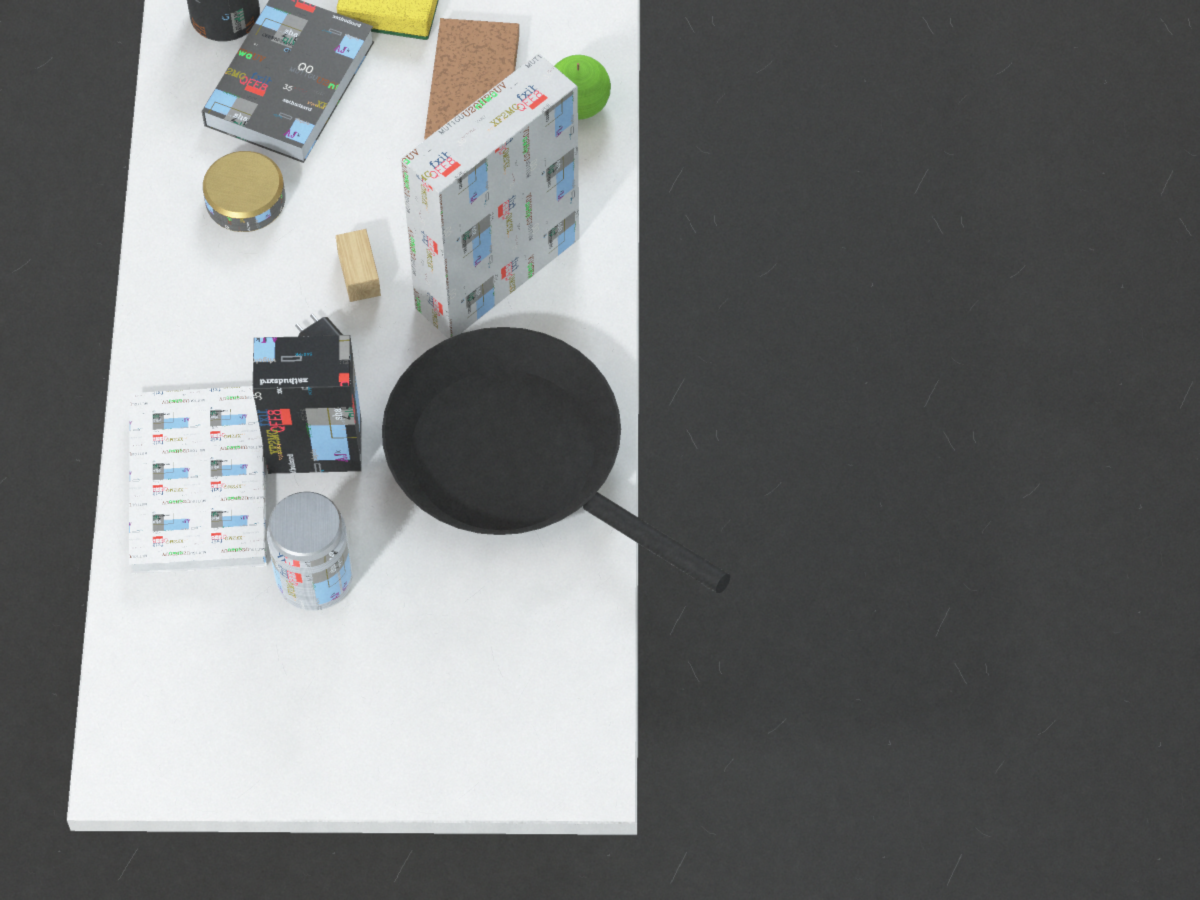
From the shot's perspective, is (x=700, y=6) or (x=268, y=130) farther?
(x=700, y=6)

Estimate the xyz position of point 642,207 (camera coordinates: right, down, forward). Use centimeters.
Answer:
(5.4, -31.1, 417.3)

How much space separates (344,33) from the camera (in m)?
3.521

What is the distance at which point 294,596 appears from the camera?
318.7 cm

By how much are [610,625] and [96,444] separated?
3.390 ft

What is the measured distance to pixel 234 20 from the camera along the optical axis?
3517 millimetres

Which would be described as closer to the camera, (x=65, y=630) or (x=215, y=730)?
(x=215, y=730)

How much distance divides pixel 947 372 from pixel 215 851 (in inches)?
42.61

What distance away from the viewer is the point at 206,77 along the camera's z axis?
3.528 meters

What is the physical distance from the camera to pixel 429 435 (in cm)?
330.5

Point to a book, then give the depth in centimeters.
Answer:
(288, 77), 349.3 centimeters

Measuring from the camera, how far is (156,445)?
3.280 meters

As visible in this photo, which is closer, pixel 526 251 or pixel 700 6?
pixel 526 251

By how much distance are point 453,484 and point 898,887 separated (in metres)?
0.806

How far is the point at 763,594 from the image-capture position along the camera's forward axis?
390.2 cm

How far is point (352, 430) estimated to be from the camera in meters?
3.216

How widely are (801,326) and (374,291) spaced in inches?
33.72

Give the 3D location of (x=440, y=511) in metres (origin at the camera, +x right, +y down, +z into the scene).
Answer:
(-0.159, 0.061, 3.256)
